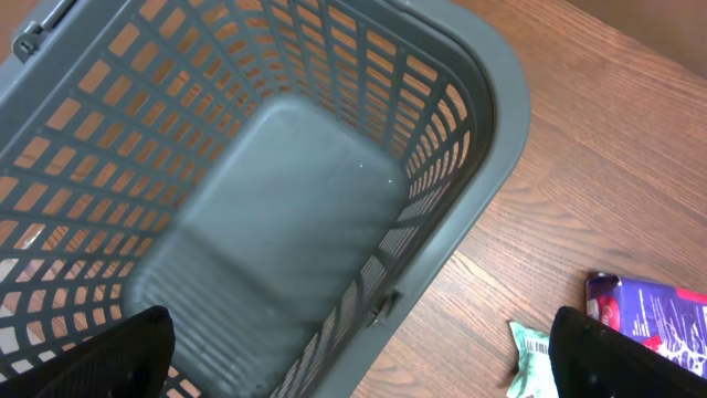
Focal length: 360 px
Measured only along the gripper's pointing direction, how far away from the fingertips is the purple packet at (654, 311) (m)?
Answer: about 0.219 m
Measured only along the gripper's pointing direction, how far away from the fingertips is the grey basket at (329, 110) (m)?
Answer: about 0.394 m
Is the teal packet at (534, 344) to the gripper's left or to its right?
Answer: right
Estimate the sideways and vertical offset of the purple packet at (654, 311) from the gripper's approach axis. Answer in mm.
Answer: 321 mm to the right, then 201 mm down
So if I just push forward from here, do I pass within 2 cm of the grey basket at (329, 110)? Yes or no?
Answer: no
